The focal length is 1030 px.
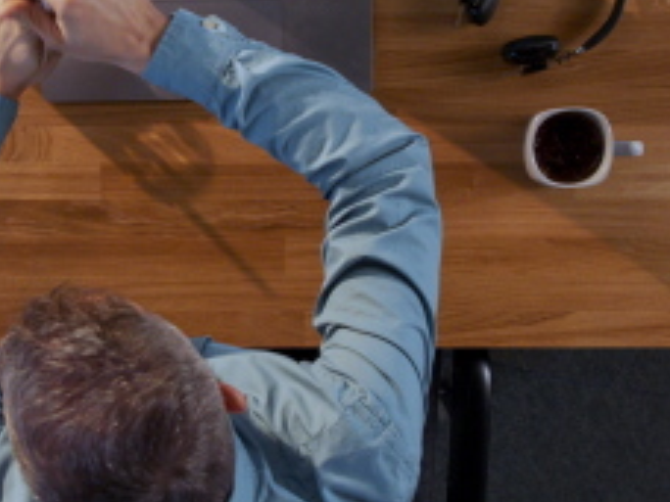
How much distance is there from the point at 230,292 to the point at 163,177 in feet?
0.53

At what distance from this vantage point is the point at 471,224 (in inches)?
50.0

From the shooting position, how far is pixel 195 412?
2.73 ft

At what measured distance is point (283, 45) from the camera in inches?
47.7

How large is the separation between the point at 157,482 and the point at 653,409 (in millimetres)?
1463

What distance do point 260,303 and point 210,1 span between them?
37 cm

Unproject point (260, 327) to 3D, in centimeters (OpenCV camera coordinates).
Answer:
(-9, 9, 127)

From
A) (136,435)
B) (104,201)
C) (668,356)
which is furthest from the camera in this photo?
(668,356)

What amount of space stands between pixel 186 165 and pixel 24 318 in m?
0.42

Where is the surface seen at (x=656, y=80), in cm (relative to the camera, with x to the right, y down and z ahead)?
(38, -21, 127)

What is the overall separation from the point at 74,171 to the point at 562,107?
23.3 inches

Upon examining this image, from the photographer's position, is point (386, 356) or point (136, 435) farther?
point (386, 356)

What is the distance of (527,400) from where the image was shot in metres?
2.05

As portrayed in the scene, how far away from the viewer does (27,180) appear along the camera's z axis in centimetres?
123

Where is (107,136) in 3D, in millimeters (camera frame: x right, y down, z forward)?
(-277, -139, 1227)

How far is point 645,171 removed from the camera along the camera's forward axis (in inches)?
50.4

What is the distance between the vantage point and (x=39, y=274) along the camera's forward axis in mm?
1247

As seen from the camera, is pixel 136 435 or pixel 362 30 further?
pixel 362 30

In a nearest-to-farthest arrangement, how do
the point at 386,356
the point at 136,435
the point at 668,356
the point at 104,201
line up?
the point at 136,435
the point at 386,356
the point at 104,201
the point at 668,356

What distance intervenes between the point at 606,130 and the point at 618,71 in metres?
0.13

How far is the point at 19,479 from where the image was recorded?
100cm

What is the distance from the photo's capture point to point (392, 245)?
105 cm

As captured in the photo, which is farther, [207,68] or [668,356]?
[668,356]
